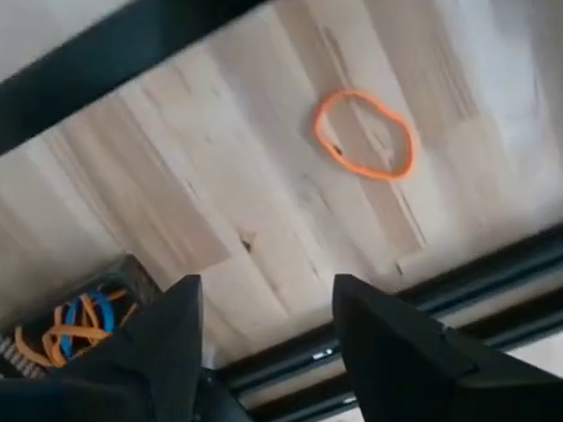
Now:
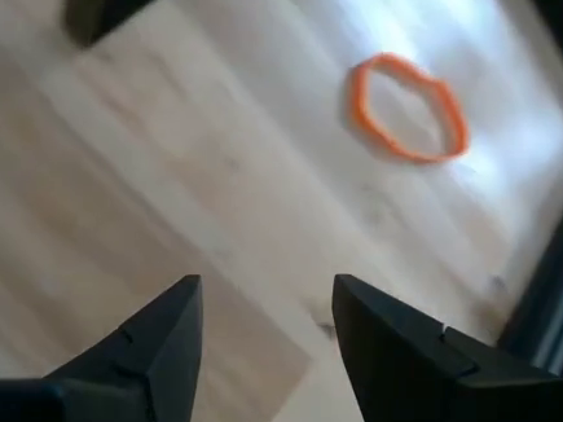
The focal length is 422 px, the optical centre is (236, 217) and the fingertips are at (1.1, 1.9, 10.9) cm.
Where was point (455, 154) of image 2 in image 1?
[396, 176]
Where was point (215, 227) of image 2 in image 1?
[190, 170]
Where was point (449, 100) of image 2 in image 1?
[411, 133]
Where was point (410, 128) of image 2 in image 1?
[362, 147]
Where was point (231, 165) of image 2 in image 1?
[207, 140]
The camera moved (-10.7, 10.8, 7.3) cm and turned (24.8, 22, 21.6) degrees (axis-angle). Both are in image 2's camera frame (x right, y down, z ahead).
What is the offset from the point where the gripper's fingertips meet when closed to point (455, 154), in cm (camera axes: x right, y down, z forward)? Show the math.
Match in image 1: (396, 176)
Lens distortion: small
With the camera's turn undone = (396, 176) rotated by (-24.8, -22, -21.6) degrees = (240, 333)
Parallax in x = 240 - 455 = -215 px
Pixels from centre = 240 - 236 = 4 px
Depth = (focal length * move right - pixels from centre * move ahead) / parallax = (422 * (-10.7) - 4 * 7.3) / (-215) = (-4515.4 - 29.2) / (-215) = -4544.6 / (-215) = 21.1 cm
Right of the camera = (x - centre x) * depth / focal length = (455 - 236) * 21.1 / 422 = 11.0 cm
Down from the camera = (y - centre y) * depth / focal length = (154 - 217) * 21.1 / 422 = -3.2 cm
From the fingertips = (right, down, depth) - fingertips = (11.0, -3.2, 21.1) - (1.1, 1.9, 10.9) = (9.9, -5.1, 10.2) cm
Between the fingers? no
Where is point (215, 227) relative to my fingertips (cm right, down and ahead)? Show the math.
Match in image 1: (190, 170)
Lens distortion: small
With the camera's turn undone = (190, 170) rotated by (-24.8, -22, -21.6) degrees = (24, 423)
Parallax in y = 423 - 227 = 196 px
Pixels from centre = 423 - 217 = 206 px
Depth = (focal length * move down - pixels from centre * move ahead) / parallax = (422 * 10.8 - 206 * 7.3) / 196 = (4557.6 - 1503.8) / 196 = 3053.8 / 196 = 15.6 cm
Right of the camera = (x - centre x) * depth / focal length = (215 - 236) * 15.6 / 422 = -0.8 cm
Down from the camera = (y - centre y) * depth / focal length = (227 - 217) * 15.6 / 422 = 0.4 cm
From the fingertips = (right, down, depth) - fingertips = (-0.8, 0.4, 15.6) - (1.1, 1.9, 10.9) = (-1.9, -1.5, 4.7) cm
Between the fingers? no
